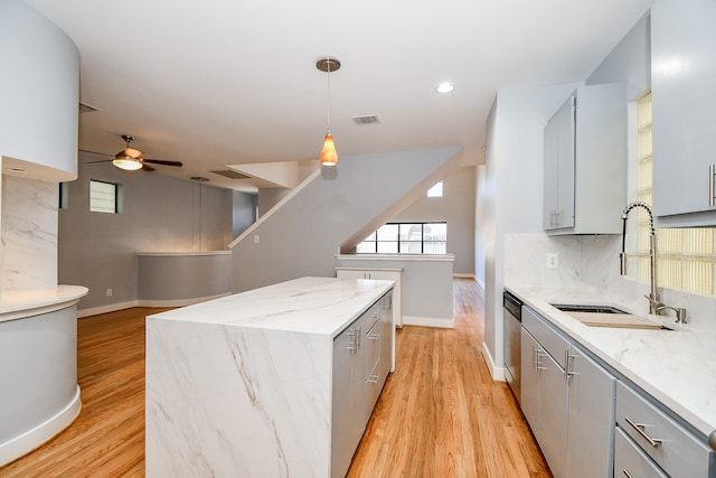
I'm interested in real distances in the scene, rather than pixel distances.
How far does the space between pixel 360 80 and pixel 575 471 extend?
9.11 ft

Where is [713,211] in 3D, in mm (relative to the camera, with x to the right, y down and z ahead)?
(1127, -89, 982)

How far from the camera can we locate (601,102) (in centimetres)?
198

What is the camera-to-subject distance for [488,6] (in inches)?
68.7

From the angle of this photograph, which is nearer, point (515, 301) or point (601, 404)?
point (601, 404)

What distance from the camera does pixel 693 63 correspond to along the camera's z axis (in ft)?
3.49

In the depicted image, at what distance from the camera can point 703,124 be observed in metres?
1.02

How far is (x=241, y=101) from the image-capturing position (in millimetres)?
3000

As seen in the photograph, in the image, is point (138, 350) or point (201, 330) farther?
point (138, 350)

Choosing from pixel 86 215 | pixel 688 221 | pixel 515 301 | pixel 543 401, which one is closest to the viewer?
pixel 688 221

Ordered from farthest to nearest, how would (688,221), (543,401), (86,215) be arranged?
1. (86,215)
2. (543,401)
3. (688,221)

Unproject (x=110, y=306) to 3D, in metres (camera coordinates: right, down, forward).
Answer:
(-4.32, 1.17, 5.39)

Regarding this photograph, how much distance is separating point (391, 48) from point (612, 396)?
88.7 inches

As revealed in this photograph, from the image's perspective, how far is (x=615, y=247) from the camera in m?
2.10

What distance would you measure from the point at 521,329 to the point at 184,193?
708 centimetres

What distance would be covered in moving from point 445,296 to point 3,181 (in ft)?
15.3

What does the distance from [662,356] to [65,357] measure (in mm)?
3231

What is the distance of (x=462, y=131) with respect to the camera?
382 centimetres

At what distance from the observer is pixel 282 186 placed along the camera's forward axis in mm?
7223

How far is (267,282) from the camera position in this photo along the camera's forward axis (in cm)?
540

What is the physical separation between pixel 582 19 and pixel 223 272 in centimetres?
664

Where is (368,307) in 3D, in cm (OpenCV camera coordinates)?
(7, 43, 195)

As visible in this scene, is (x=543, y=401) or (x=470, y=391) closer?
(x=543, y=401)
